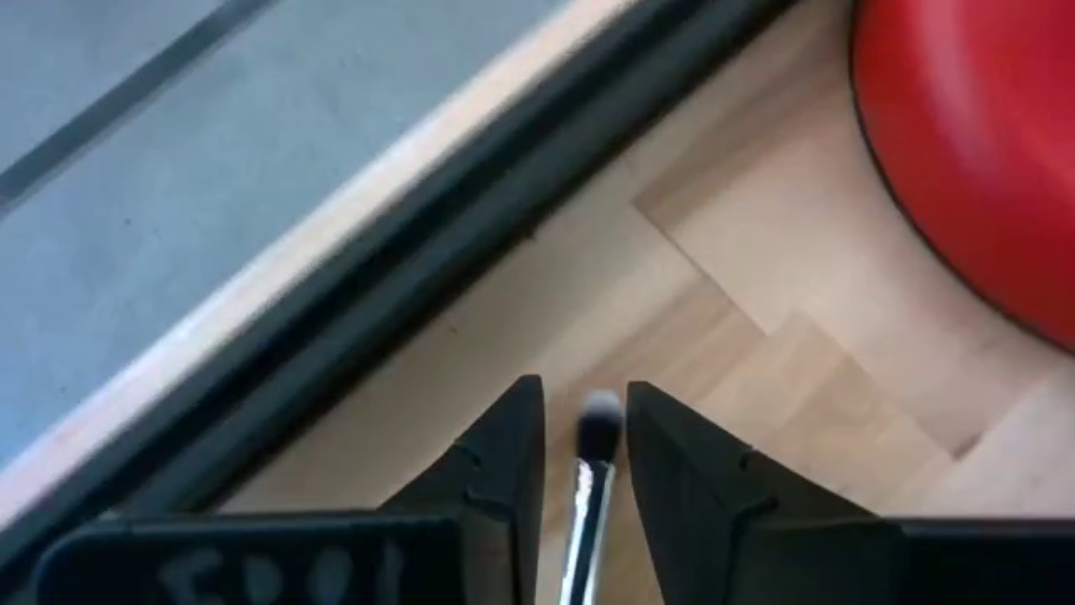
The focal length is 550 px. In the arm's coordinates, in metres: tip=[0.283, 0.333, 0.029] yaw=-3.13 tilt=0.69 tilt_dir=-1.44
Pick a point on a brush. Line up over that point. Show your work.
Brush: pixel (602, 410)
Where the gripper would land: (593, 411)
Offset right in the image: about 0.002 m
Offset up in the image: about 0.000 m
Image right, in the arm's axes = (cos(yaw), sin(yaw)) = (cos(-3.13), sin(-3.13)) = (-1.000, -0.012)
Image up, in the arm's axes = (-sin(yaw), cos(yaw)) = (0.012, -1.000)
Move = offset right * image right + offset up * image up = 0.002 * (-1.000, -0.012) + 0.000 * (0.012, -1.000) = (-0.002, 0.000) m
Target = tip + move = (0.283, 0.333) + (-0.002, 0.000) = (0.281, 0.333) m
Distance to move = sqrt((-0.002)^2 + 0.000^2) = 0.002 m
Lined up before moving (within 0.02 m)? 0.002 < 0.02, so yes
